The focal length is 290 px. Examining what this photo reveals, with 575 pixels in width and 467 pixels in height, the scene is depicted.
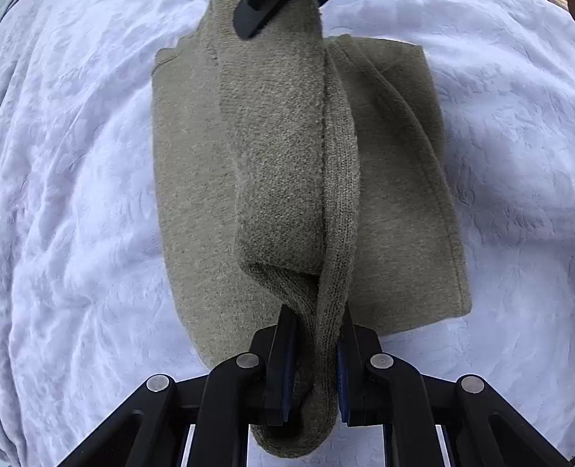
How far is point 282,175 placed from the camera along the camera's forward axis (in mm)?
94

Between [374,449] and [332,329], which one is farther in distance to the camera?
[374,449]

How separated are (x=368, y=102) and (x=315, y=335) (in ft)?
0.676

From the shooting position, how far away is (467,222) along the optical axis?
0.716 feet

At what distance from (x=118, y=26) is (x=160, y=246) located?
0.399 meters

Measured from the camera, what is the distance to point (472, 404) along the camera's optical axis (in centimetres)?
5.1

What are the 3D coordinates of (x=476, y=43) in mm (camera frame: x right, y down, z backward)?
(212, -222, -232)

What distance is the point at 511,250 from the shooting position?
208mm

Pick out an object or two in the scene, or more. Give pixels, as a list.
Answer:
- pale lilac blanket [52, 189]
- olive-green knitted garment [199, 170]

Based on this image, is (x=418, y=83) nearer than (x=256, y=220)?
No

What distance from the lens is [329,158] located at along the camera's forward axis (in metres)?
0.092

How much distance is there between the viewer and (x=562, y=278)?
190mm

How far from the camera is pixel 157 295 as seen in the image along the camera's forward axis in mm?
276

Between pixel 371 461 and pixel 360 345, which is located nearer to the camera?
pixel 360 345

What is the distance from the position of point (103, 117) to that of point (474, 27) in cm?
48.2

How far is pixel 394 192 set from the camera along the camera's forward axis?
212 millimetres

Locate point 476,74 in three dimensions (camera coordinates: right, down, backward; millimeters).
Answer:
(198, -171, -231)

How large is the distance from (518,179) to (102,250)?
0.448 metres
